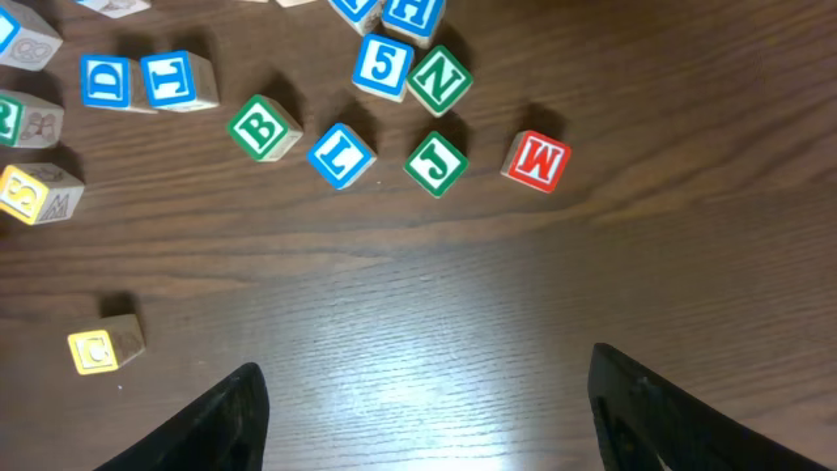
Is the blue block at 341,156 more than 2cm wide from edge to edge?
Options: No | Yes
Yes
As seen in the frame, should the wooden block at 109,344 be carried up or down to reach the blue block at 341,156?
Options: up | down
up
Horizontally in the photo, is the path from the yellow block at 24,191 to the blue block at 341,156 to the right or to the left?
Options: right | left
right
